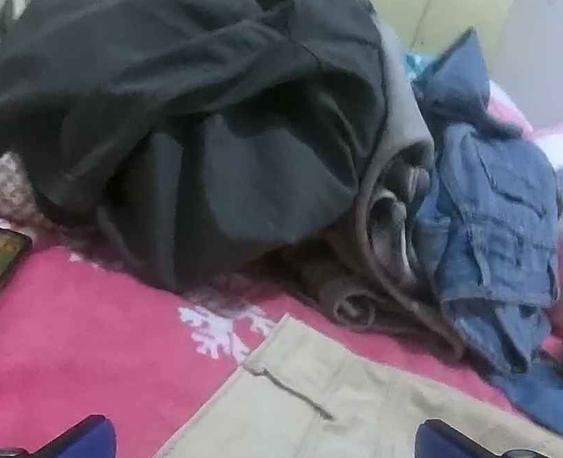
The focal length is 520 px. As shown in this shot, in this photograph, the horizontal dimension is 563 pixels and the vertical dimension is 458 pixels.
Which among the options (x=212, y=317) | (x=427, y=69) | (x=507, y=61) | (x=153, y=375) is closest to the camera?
(x=153, y=375)

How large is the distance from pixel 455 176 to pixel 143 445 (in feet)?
1.292

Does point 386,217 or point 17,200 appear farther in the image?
point 386,217

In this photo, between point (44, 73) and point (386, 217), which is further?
point (386, 217)

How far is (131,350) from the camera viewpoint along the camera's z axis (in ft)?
0.891

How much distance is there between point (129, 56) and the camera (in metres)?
0.350

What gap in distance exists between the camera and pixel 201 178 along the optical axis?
1.163 feet

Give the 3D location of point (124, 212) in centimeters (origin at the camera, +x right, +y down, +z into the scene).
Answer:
(-10.8, -1.3, 35.0)

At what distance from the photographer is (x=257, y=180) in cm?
36.9

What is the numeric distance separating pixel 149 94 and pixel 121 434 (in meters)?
0.218

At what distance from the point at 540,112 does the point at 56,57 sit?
2654mm

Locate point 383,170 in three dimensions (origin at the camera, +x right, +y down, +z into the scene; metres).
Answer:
(0.085, -0.050, 0.425)

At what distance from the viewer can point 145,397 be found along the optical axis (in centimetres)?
23.9

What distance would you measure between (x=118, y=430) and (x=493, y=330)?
0.364 metres

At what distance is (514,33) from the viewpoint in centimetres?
242.7

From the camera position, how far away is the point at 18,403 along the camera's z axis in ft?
0.660

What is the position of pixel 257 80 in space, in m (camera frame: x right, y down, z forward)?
(-0.017, -0.110, 0.375)

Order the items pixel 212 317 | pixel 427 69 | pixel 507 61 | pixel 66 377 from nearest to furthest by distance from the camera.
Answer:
pixel 66 377
pixel 212 317
pixel 427 69
pixel 507 61

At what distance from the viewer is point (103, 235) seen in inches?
15.16

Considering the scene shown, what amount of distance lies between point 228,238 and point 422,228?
19.0 centimetres

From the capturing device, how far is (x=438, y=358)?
0.443 m

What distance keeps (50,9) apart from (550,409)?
59.0 centimetres

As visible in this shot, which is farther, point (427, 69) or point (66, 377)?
point (427, 69)
